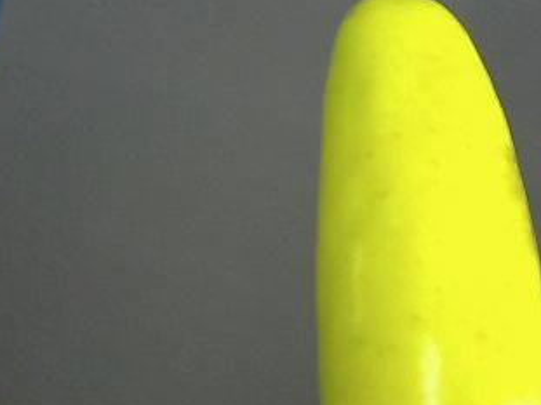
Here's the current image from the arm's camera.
Depth to point [42, 284], please. Round it. -> About 18in
How far away does point [329, 244] sit from the point where this was shot? Round it. -> About 6in
Where along the depth axis is point [479, 360], counting from the camera? Round it. -> About 5in
How far is point [329, 244] from point [42, 284]? Round it. -> About 13in
From this vantage point, how far off is point [232, 73]? Round it. -> About 16in
How much farther away does point [240, 245] sit than point [456, 115]? Round it. -> About 10in
What's the camera depth reading for point [423, 299]? Round it. -> About 5in
